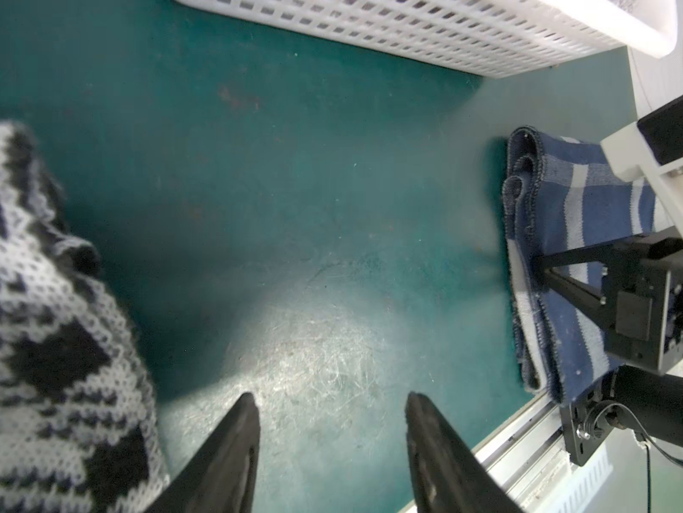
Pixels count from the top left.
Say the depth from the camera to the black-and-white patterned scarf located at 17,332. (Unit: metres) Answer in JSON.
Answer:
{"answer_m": 0.076}
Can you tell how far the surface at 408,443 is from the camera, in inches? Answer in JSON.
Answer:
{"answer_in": 3.8}
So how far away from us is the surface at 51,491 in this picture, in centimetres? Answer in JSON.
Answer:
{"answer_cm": 8.1}
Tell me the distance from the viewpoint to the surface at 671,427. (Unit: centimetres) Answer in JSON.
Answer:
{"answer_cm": 27.6}
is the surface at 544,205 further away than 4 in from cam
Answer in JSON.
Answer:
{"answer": true}
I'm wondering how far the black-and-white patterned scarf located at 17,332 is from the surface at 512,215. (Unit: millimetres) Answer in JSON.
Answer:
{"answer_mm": 298}
